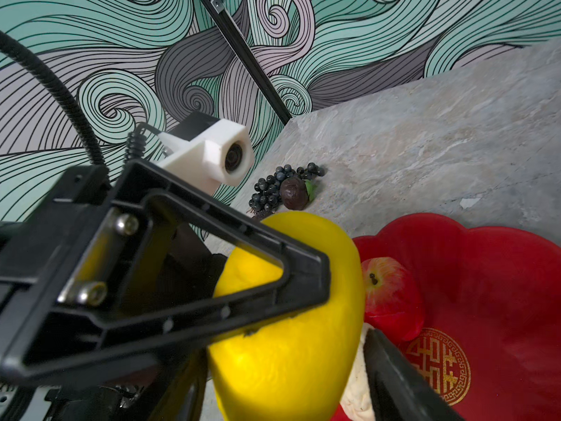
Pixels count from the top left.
Which of these two is further from the camera: the red apple at column 392, row 295, point column 231, row 241?
red apple at column 392, row 295
point column 279, row 320 or point column 11, row 202 nearer to camera
point column 279, row 320
From the camera's point of view, is point column 381, row 191 more than 0.83 metres away? (yes/no)
No
Please report the distance between the lens and point column 414, row 398. Measure in m. Number only.
0.062
Say the depth of point column 94, row 123. Measure in m. Number only.
0.533
Point column 19, row 168 is how far from the camera? Measure in m. Number only.
0.470
